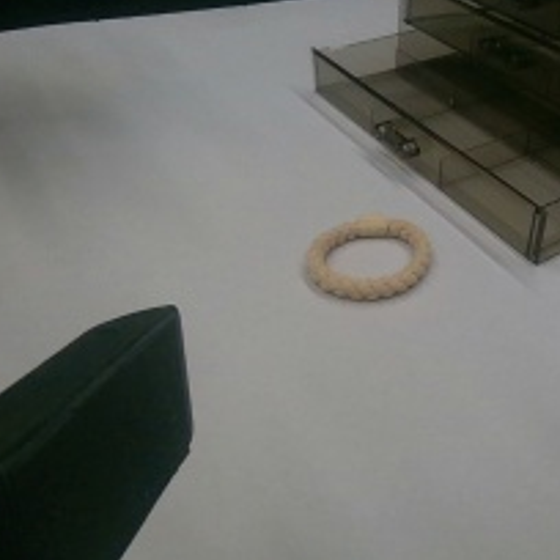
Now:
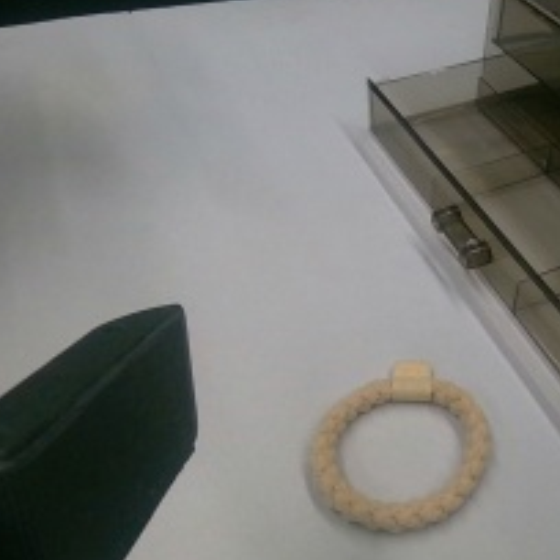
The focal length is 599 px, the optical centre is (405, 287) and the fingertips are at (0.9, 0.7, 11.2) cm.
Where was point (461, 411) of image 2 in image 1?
[408, 234]
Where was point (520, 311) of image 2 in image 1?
[444, 187]
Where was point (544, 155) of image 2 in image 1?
[452, 95]
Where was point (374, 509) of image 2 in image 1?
[357, 283]
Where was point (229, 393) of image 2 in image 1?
[238, 243]
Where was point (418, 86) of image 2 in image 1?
[352, 53]
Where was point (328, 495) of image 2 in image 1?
[323, 281]
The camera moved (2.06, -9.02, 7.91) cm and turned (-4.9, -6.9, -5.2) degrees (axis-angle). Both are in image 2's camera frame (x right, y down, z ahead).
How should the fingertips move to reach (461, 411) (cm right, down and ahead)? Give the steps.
Match in image 1: (408, 234)
Lens distortion: small
Without the rotation = (408, 234) rotated by (4.9, 6.9, 5.2) degrees = (488, 185)
Disparity in y = 185 - 411 = -226 px
Pixels from centre = 185 - 287 = -102 px
Depth = (focal length * move down - pixels from centre * move ahead) / disparity = (599 * (-9.02) - (-102) * 7.91) / (-226) = (-5402.98 - (-806.82)) / (-226) = -4596.16 / (-226) = 20.3 cm
Right of the camera = (x - centre x) * depth / focal length = (461 - 405) * 20.3 / 599 = 1.9 cm
Down from the camera = (y - centre y) * depth / focal length = (411 - 287) * 20.3 / 599 = 4.2 cm
From the fingertips = (right, down, depth) - fingertips = (1.9, 4.2, 20.3) - (0.9, 0.7, 11.2) = (1.0, 3.5, 9.1) cm
Between the fingers? no
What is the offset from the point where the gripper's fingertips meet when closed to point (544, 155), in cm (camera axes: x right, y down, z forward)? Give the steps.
Match in image 1: (452, 95)
Lens distortion: small
Without the rotation = (452, 95) rotated by (4.9, 6.9, 5.2) degrees = (549, 41)
Disparity in y = 41 - 155 = -114 px
Pixels from centre = 41 - 287 = -246 px
Depth = (focal length * move down - pixels from centre * move ahead) / disparity = (599 * (-9.02) - (-246) * 7.91) / (-114) = (-5402.98 - (-1945.86)) / (-114) = -3457.12 / (-114) = 30.3 cm
Right of the camera = (x - centre x) * depth / focal length = (544 - 405) * 30.3 / 599 = 7.0 cm
Down from the camera = (y - centre y) * depth / focal length = (155 - 287) * 30.3 / 599 = -6.7 cm
From the fingertips = (right, down, depth) - fingertips = (7.0, -6.7, 30.3) - (0.9, 0.7, 11.2) = (6.1, -7.4, 19.1) cm
Between the fingers? no
